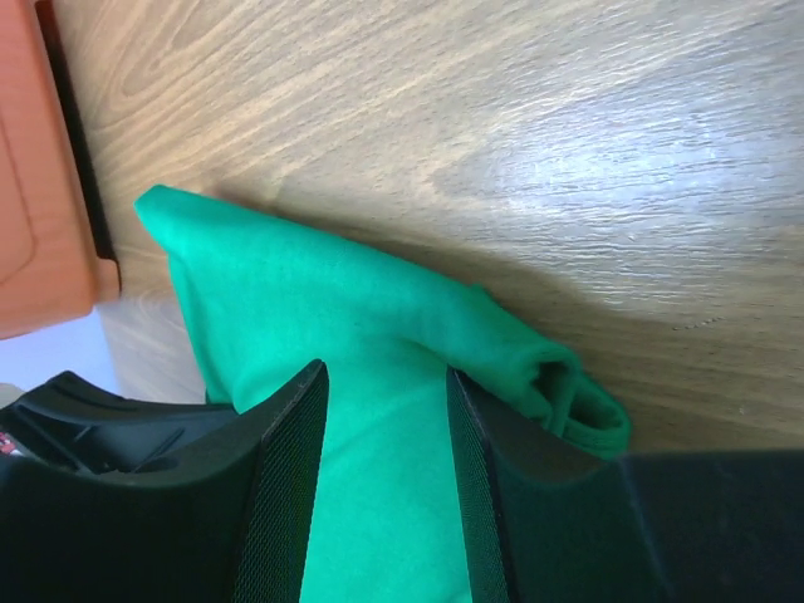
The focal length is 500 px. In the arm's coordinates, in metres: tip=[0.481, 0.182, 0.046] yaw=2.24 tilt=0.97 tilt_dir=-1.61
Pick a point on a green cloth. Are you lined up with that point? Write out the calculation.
Green cloth: pixel (280, 294)
Going straight down, the gripper lands at: (429, 352)
Error right in the image ~ -0.075 m
Error up in the image ~ 0.006 m
Image right, in the arm's axes = (cos(yaw), sin(yaw)) = (cos(2.24), sin(2.24)) = (-0.620, 0.784)
Image up, in the arm's axes = (-sin(yaw), cos(yaw)) = (-0.784, -0.620)
Move = error right * image right + error up * image up = -0.075 * (-0.620, 0.784) + 0.006 * (-0.784, -0.620) = (0.042, -0.063) m
New position = tip + move = (0.481, 0.182) + (0.042, -0.063) = (0.523, 0.119) m
Length of the move = sqrt(0.042**2 + (-0.063)**2) = 0.076 m
Lined up (within 0.02 m)? 0.076 >= 0.02, so no
